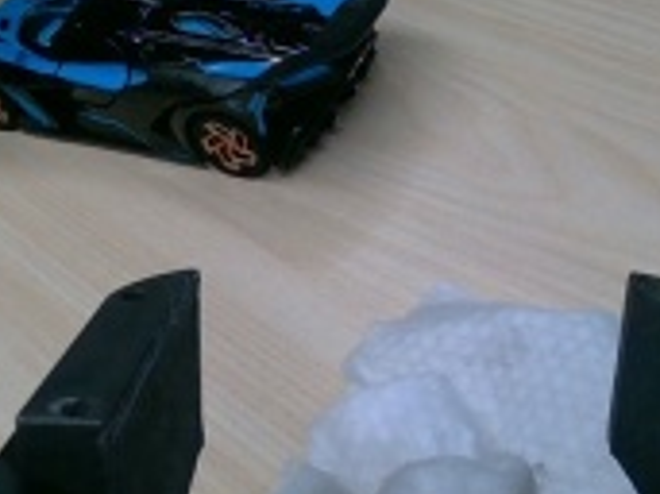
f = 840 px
Operator: Give the 3D distance separating pixel 121,13 and pixel 210,430. Give it in metres.
Robot: Approx. 0.133m
Operator: What's the z-distance of pixel 650,52 from the camera? Give it in metres.
Robot: Approx. 0.236m
Operator: Going by depth from the camera, is pixel 160,28 the nearer one relative to pixel 210,430? Return a boolean.
Robot: False
Operator: Is the camera more than 0.2m away from pixel 121,13? Return a boolean.
Robot: True
